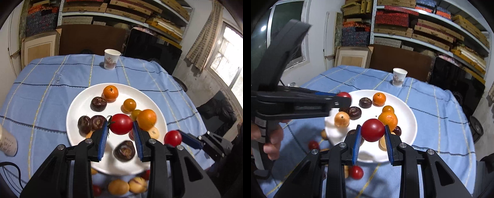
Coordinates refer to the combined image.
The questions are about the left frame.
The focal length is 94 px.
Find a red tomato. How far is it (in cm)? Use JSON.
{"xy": [121, 124], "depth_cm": 11.1}
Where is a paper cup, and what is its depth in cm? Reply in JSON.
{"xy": [112, 61], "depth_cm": 37.8}
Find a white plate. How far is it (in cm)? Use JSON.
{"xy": [85, 98], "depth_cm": 23.6}
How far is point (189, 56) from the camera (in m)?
1.081
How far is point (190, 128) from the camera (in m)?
0.289
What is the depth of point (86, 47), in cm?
96.6
